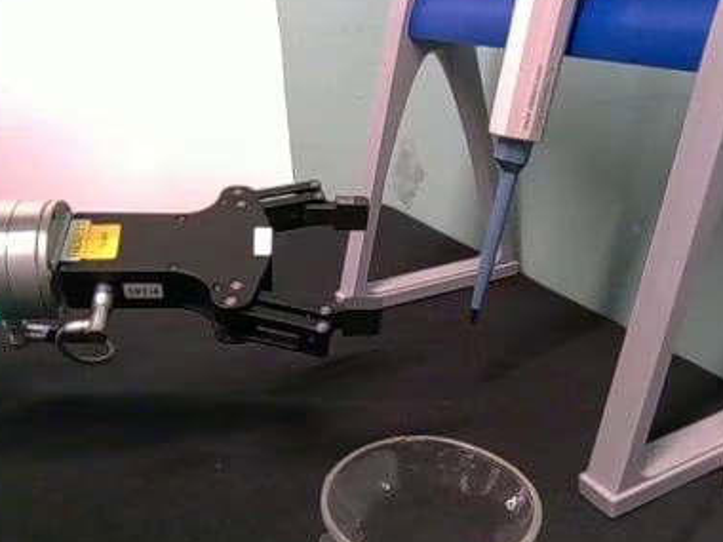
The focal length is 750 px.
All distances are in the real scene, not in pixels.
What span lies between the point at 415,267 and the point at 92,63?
550 mm

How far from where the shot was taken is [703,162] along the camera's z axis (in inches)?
12.36

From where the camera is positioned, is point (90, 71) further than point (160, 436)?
Yes

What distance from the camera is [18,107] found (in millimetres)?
963

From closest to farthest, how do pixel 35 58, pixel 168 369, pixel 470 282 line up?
pixel 168 369, pixel 470 282, pixel 35 58

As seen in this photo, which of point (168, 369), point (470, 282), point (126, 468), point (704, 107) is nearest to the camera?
point (704, 107)

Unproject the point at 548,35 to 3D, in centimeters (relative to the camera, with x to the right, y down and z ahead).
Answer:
(9.5, -11.8, 38.1)

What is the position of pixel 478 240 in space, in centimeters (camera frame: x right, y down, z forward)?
(11.1, -2.8, 71.1)

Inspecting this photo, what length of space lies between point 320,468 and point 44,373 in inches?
9.06

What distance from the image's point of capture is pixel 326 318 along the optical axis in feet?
1.108

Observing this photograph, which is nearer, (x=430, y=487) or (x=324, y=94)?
(x=430, y=487)

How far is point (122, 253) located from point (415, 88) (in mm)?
475

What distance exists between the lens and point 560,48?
38.6 cm

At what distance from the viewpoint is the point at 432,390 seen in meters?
0.473

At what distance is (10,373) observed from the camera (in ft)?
1.709

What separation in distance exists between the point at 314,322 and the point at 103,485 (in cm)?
16.1

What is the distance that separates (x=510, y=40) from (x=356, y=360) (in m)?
0.234

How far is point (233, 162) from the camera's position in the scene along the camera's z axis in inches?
42.80

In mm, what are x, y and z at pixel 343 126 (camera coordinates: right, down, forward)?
(-21, -175, 927)

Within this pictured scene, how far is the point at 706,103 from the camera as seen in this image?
12.31 inches

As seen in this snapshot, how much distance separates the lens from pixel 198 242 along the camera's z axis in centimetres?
36.2

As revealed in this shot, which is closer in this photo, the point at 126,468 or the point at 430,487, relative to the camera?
the point at 430,487

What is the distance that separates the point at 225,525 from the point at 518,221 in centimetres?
38.7
